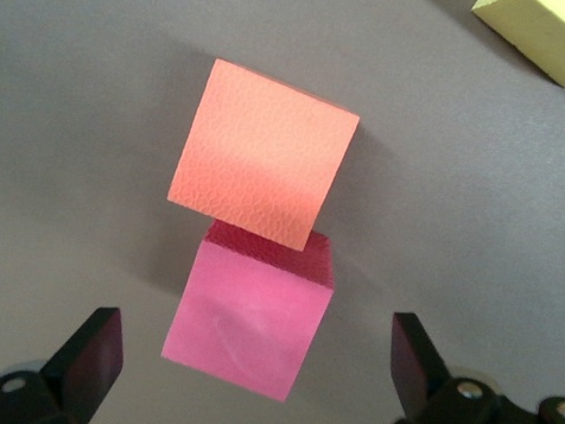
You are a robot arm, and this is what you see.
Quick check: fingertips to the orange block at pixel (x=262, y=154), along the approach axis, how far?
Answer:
2.2 cm
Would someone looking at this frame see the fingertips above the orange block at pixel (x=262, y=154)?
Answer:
no
